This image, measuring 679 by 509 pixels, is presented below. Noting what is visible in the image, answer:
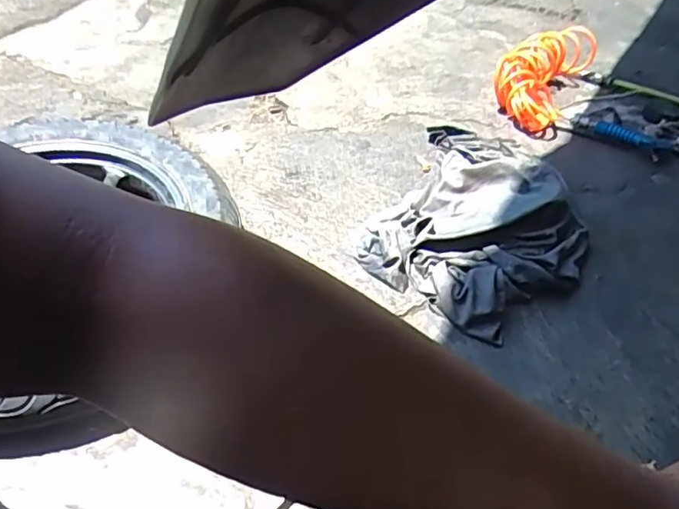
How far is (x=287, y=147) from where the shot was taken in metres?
1.041

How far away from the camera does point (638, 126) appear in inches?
46.78

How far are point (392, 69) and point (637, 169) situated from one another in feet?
1.835

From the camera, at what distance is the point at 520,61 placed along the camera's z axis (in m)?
1.216

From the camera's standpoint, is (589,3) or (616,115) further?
(589,3)

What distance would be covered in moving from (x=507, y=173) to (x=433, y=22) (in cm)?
76.9

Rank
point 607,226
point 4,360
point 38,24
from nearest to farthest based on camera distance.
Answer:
point 4,360, point 607,226, point 38,24

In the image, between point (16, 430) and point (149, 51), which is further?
point (149, 51)

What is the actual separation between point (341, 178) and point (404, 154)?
0.479ft

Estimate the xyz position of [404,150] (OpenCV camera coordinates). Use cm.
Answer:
(12.2, -19.9, 107.5)

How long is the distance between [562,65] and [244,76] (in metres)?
1.206

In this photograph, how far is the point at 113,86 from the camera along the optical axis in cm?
115.8

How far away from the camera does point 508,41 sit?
1.500 meters

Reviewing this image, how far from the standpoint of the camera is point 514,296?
0.813m

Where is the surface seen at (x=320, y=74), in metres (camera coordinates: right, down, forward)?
(-0.043, -0.402, 1.245)

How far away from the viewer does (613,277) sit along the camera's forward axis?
87.9 cm

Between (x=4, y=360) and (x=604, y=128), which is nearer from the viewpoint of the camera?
(x=4, y=360)

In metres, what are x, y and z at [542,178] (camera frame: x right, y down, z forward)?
(0.339, -0.128, 0.957)

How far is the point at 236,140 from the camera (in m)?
1.079

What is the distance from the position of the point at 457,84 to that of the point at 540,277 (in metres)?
0.644

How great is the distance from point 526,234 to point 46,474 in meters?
0.695

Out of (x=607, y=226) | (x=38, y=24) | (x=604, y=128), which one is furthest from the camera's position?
(x=38, y=24)

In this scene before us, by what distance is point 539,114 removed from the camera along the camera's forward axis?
117.2 cm
